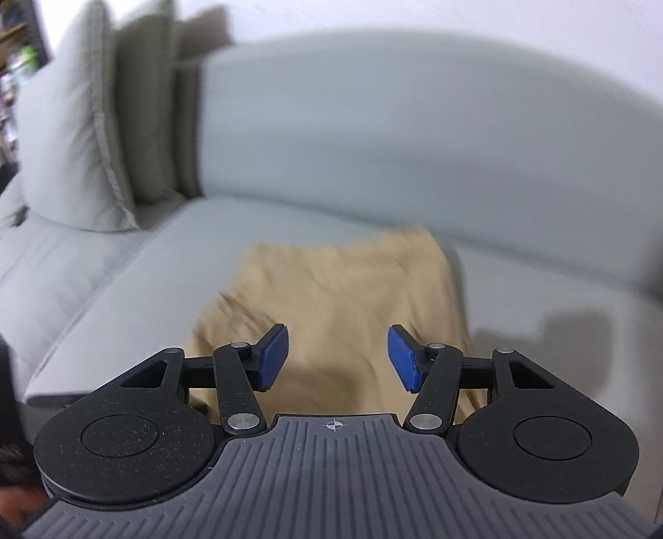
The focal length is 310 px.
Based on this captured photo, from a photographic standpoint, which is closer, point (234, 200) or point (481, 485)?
point (481, 485)

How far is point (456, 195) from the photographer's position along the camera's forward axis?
37.0 cm

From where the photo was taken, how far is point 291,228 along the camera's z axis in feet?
1.42

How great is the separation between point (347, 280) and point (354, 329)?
6.4 centimetres

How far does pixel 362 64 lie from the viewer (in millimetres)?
333

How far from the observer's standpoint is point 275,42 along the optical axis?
36.7 cm

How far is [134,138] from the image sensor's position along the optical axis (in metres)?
0.45

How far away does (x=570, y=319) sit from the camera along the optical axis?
260 mm

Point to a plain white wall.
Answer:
(497, 16)

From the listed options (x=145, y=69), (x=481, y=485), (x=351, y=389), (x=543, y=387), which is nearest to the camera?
(x=481, y=485)

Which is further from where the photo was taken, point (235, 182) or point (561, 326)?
point (235, 182)

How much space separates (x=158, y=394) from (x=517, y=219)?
16.19 inches

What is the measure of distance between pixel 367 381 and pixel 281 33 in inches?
22.68

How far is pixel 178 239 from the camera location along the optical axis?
470mm

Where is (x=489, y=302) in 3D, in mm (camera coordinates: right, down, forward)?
(161, 26, 295)

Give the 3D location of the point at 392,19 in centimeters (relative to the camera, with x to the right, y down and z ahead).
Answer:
(8.9, -41.1, 35.6)

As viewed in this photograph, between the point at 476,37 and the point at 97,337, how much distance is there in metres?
0.65

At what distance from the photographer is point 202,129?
1.598 ft
